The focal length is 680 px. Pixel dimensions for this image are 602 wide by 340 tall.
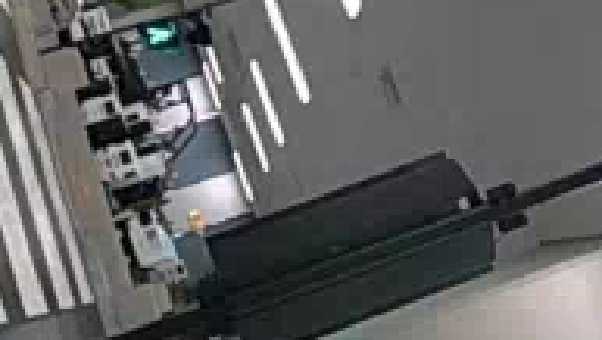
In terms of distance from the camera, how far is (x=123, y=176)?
9.535 m

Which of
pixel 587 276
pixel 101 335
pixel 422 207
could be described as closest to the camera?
pixel 422 207

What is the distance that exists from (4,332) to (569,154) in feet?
9.586

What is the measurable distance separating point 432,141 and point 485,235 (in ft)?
8.237

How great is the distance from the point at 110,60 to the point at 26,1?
2484mm

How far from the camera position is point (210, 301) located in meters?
1.652

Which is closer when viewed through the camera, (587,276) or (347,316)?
(347,316)

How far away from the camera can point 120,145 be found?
31.003 ft

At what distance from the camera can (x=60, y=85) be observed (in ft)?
22.758

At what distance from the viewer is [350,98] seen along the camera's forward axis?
18.427 feet

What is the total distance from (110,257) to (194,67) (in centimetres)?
357.4

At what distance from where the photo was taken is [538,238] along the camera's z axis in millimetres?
3442

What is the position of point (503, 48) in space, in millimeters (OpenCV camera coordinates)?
(887, -548, 3131)

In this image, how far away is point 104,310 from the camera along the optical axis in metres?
6.699

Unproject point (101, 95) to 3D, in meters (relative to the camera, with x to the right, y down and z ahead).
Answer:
(-2.819, -1.055, 9.226)

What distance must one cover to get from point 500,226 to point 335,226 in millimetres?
410

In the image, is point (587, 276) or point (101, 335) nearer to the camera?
point (587, 276)

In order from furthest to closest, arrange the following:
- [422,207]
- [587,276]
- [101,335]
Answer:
[101,335]
[587,276]
[422,207]

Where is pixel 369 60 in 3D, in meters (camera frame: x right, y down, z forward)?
(0.468, -0.781, 4.875)

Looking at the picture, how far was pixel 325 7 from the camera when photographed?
5.481m

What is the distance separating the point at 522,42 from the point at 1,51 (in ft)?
14.814

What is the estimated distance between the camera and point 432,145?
4.307 metres
